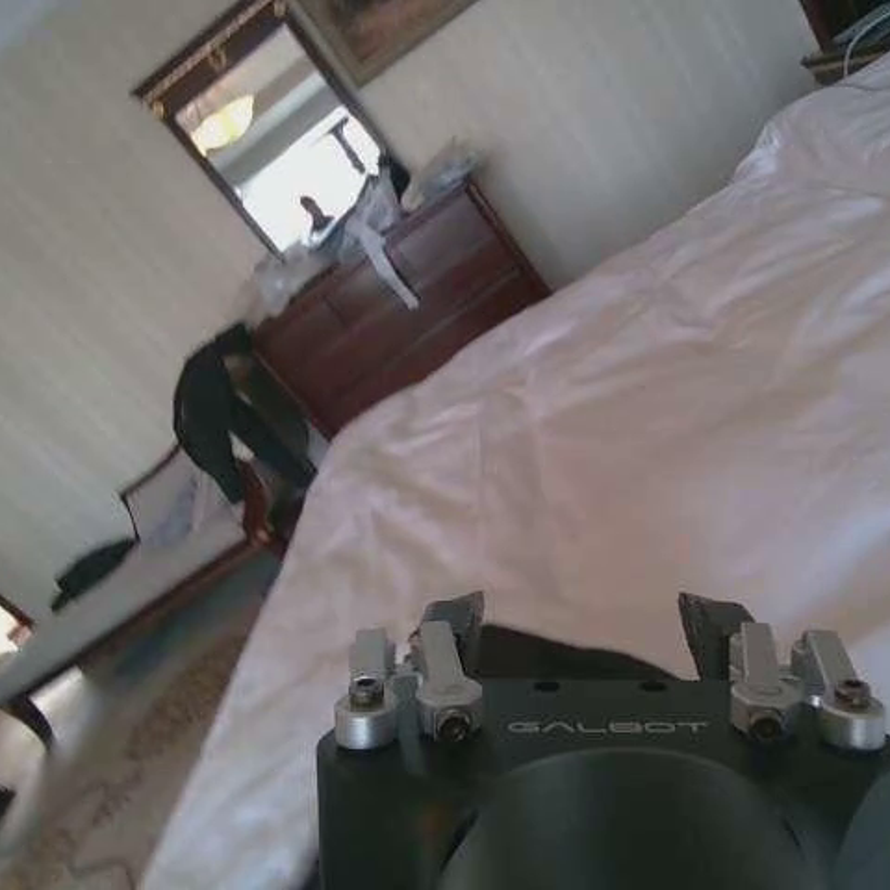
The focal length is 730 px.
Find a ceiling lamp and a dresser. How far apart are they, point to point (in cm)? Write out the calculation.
Ceiling lamp: pixel (219, 128), depth: about 302.3 cm
Dresser: pixel (347, 343), depth: about 300.7 cm
Gap in the image plane: about 106.1 cm
Depth gap = 302.3 - 300.7 = 1.6 cm
Straight-line distance = sqrt(gap in the image plane^2 + depth gap^2) = sqrt(106.1^2 + 1.6^2) = 106.1 cm
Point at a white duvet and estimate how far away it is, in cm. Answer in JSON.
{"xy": [846, 406], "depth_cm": 60.7}
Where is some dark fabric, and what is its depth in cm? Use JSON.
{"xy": [93, 566], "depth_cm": 358.1}
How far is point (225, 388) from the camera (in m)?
2.698
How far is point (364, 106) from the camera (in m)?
3.067
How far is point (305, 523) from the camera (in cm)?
130.7
